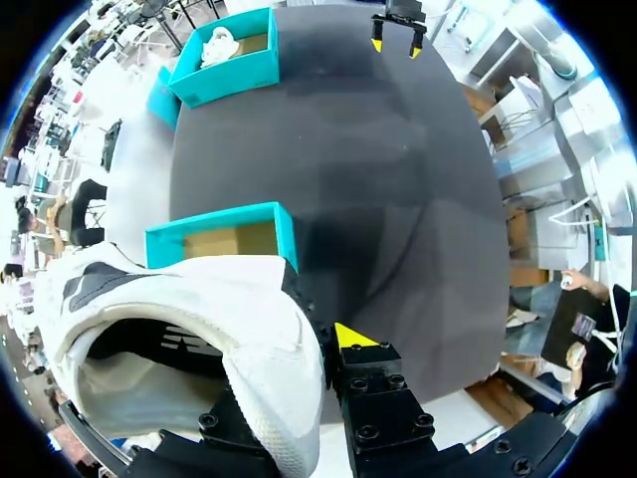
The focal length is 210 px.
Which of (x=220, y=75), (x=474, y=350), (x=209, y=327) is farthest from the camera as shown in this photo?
(x=474, y=350)

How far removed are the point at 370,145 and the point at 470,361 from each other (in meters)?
0.70

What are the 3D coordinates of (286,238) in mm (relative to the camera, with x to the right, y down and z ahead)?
(-55, -9, 370)

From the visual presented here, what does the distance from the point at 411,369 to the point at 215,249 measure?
59.3cm

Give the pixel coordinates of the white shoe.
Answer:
(200,310)

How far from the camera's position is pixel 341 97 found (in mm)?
473

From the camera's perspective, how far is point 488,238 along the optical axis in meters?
0.46

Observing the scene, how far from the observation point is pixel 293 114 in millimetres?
472

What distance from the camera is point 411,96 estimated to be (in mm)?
471

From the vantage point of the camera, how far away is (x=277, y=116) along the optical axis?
1.551 feet

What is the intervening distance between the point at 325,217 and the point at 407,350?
1.285 ft

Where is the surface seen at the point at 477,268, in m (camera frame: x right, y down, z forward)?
(0.442, 0.068, 0.457)

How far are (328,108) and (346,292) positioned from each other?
467 millimetres

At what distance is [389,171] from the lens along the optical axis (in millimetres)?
466

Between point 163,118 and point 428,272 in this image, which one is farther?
point 163,118

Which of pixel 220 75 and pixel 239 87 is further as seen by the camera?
pixel 239 87

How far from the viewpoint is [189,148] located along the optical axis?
474 mm

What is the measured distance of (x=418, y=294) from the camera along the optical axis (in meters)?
0.46
